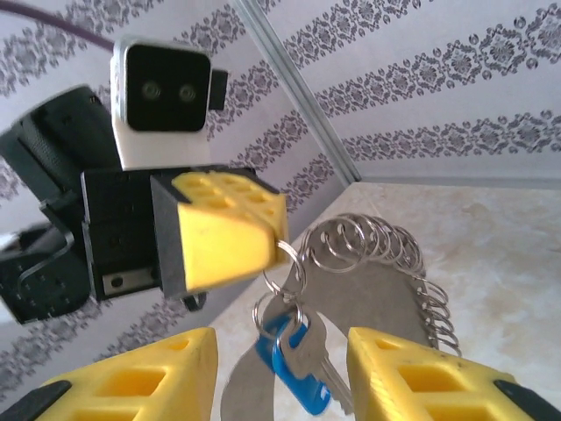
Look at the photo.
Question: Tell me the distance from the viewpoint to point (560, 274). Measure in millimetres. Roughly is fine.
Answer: roughly 394 mm

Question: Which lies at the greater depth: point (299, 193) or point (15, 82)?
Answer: point (299, 193)

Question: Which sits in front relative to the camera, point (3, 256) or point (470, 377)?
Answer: point (470, 377)

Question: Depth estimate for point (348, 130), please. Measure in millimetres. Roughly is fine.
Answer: roughly 835 mm

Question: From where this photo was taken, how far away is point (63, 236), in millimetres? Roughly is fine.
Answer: roughly 243 mm

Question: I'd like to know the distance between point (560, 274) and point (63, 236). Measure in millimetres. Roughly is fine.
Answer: roughly 504 mm

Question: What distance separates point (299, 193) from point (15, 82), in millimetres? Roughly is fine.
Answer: roughly 616 mm

